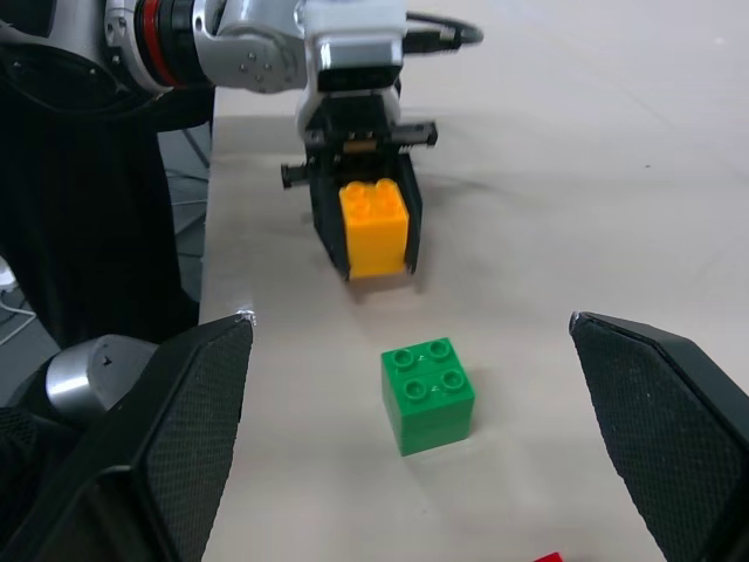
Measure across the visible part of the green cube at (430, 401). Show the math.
Physical span: about 4.3 cm
Edge pixels: (415, 345), (442, 444)
Apparent span = sqrt((442 - 415)^2 + (444 - 345)^2) = 103 px
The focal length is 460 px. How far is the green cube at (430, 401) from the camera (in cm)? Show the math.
Distance from the camera = focal length * physical span / apparent span = 460 * 4.3 / 103 = 19.2 cm
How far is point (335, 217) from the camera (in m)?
0.24
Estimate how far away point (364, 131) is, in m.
0.24
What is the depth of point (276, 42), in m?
0.26
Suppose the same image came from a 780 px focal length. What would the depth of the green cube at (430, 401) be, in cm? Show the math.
Distance from the camera = focal length * physical span / apparent span = 780 * 4.3 / 103 = 32.6 cm
